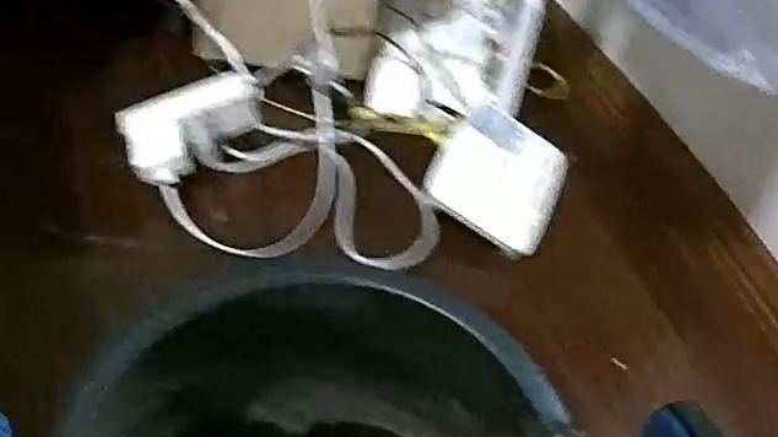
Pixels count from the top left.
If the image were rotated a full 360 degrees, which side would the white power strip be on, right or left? Left.
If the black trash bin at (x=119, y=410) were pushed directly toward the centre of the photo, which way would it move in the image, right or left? Right.
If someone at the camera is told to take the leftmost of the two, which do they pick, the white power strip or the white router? The white power strip.
